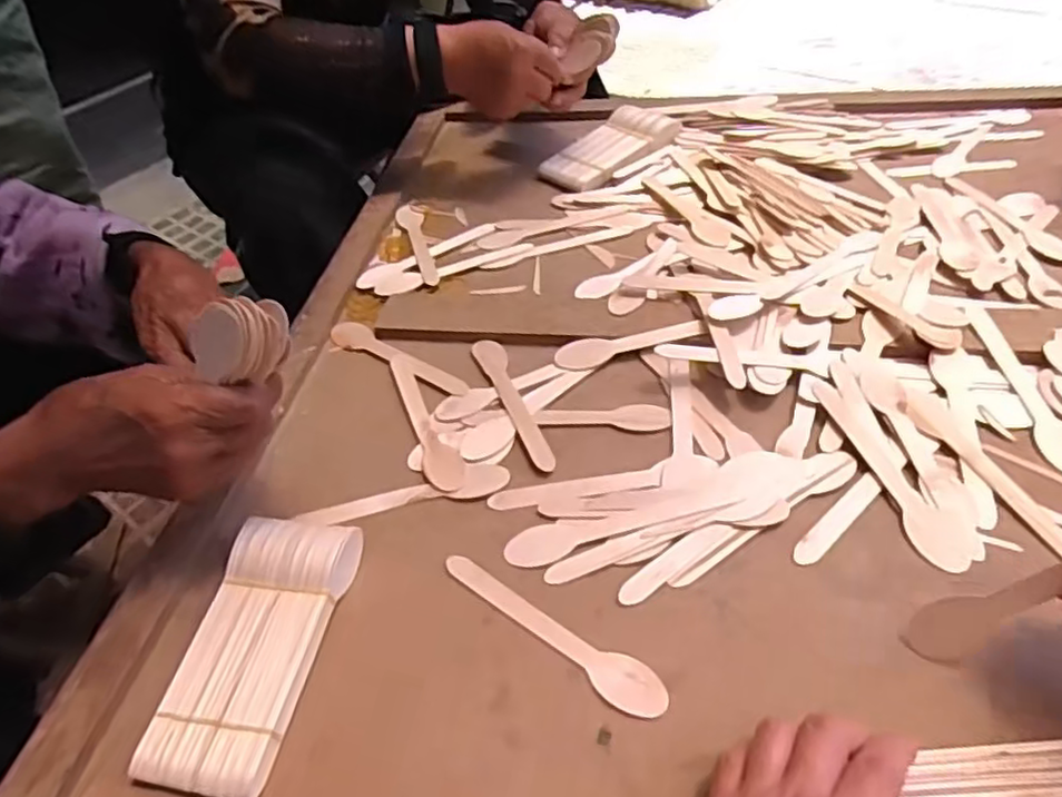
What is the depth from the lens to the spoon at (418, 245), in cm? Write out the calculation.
Edge pixels: (403, 206), (438, 283)
Actual size across the line of sight ~ 8.6 cm
Size in the image = sqrt((438 - 403)**2 + (283 - 206)**2) = 85 px
Focal length ~ 730 px
Distance from the camera = focal length * actual size / size in the image = 730 * 8.6 / 85 = 73.9 cm
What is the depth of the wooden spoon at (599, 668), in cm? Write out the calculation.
Edge pixels: (445, 561), (667, 710)
Actual size across the line of sight ~ 15.5 cm
Size in the image = sqrt((667 - 445)**2 + (710 - 561)**2) = 267 px
Distance from the camera = focal length * actual size / size in the image = 730 * 15.5 / 267 = 42.4 cm
